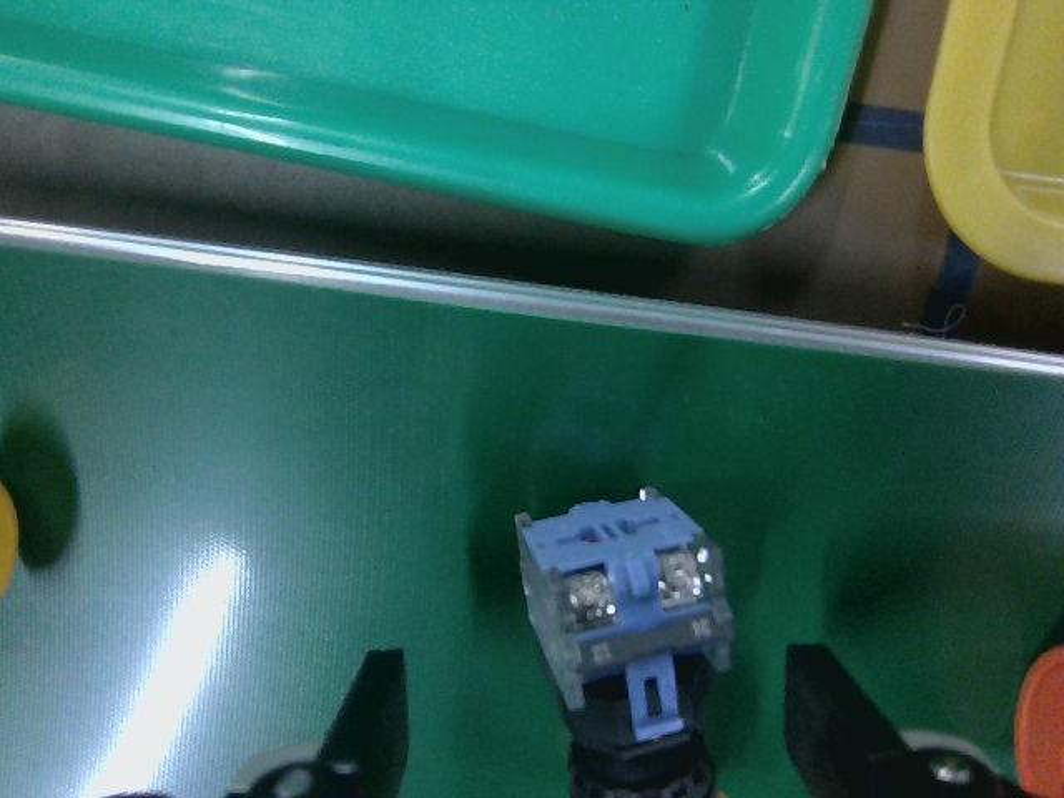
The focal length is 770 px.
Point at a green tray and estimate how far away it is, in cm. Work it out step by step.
Location: (677, 117)
Endpoints: (102, 121), (838, 121)
Apparent size = 838 - 102 = 736 px
Physical size ≈ 17.4 cm
Depth = focal length × physical size / apparent size = 770 × 17.4 / 736 = 18.2 cm
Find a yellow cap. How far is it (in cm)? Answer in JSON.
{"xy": [9, 522], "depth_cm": 15.7}
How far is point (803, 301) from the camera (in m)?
0.21
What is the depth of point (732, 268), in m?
0.21
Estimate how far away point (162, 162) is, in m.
0.21
